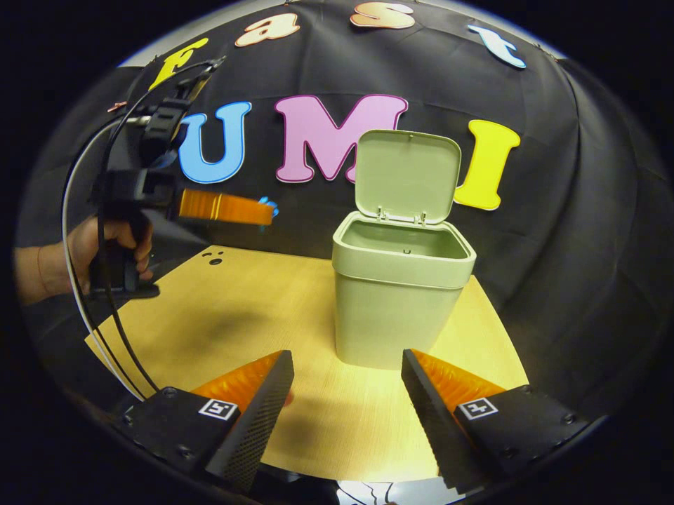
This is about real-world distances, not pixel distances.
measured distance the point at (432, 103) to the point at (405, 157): 26.7cm.
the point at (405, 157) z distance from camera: 35.7cm.
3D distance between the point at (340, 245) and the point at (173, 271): 74.6cm.
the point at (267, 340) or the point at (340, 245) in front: The point at (340, 245).
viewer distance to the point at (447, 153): 33.1cm.
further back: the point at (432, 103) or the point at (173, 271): The point at (173, 271).
